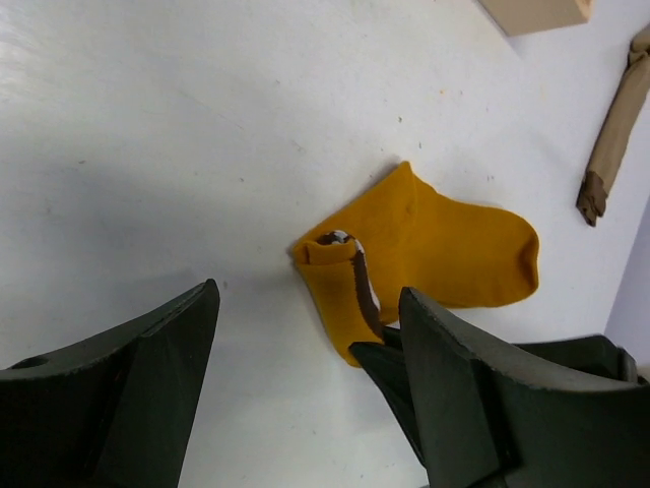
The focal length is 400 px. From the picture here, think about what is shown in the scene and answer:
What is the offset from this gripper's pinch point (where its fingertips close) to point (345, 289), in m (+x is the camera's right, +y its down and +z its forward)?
(0.017, 0.004, 0.053)

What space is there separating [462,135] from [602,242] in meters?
0.380

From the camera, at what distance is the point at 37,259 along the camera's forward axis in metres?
0.143

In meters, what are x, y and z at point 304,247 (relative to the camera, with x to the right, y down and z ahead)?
(-0.010, 0.000, 0.206)

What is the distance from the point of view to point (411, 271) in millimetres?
274

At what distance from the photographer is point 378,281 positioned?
9.79 inches

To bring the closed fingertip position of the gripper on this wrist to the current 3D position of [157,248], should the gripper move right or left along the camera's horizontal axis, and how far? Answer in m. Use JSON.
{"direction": "left", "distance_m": 0.065}

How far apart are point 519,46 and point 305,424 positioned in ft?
1.044

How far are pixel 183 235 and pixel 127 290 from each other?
1.26 inches

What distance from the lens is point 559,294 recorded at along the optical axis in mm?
472

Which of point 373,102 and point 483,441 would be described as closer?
point 483,441

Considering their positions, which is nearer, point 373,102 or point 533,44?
point 373,102

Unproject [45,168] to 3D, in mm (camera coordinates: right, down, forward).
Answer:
(-98, -28, 138)

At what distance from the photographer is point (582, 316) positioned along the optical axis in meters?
0.550

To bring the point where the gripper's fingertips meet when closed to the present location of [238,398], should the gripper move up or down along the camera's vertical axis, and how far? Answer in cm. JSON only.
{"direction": "down", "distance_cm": 6.4}

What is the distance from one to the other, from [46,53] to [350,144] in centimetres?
14.1

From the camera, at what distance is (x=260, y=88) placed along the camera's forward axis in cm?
18.1

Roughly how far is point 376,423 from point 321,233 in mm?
167

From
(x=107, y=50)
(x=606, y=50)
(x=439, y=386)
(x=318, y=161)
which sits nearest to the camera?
(x=439, y=386)

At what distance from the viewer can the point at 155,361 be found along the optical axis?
0.313 ft

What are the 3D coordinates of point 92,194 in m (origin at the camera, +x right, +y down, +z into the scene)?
(-0.087, -0.020, 0.149)

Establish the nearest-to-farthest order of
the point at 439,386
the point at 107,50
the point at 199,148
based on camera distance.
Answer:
the point at 439,386, the point at 107,50, the point at 199,148

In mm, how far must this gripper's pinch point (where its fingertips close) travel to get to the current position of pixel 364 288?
62

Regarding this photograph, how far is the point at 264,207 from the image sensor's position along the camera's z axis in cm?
19.7

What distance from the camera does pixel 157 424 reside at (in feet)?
0.320

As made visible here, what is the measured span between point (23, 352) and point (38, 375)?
4.22 inches
